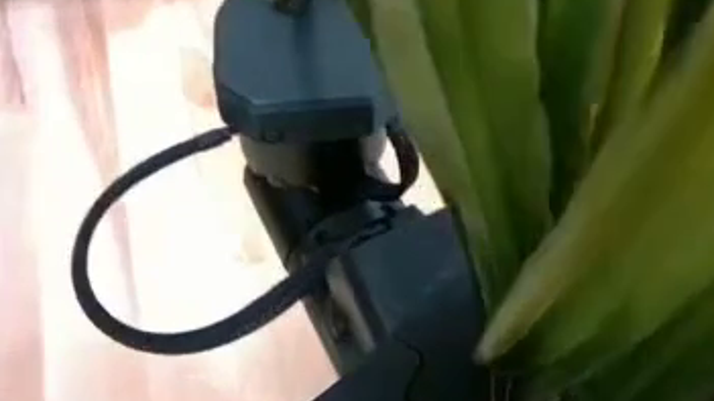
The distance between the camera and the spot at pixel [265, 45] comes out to 21 centimetres.
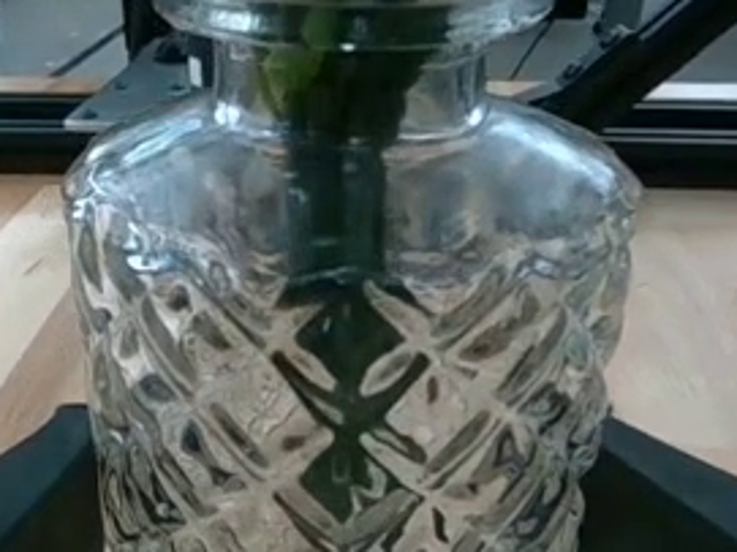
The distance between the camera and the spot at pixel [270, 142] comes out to 7 centimetres.
